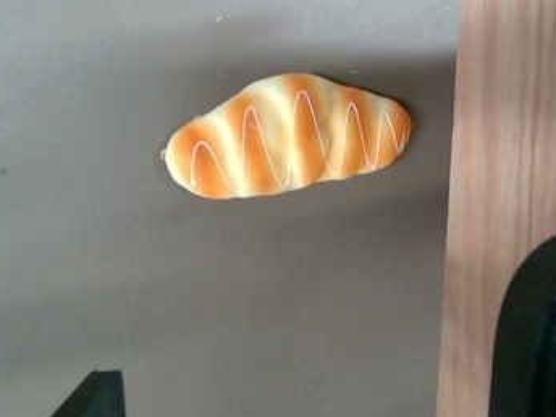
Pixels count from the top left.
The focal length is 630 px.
does the orange-striped bread roll at pixel x=285, y=138 sit closer to the lens than the surface at x=433, y=252 does
yes
The surface at x=375, y=186 — depth?
Roughly 37.4 cm from the viewpoint.
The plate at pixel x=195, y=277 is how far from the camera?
I can't see the plate here.
Measure the surface at x=317, y=391 to the surface at x=379, y=356, straight line.
Close to 4.4 cm.
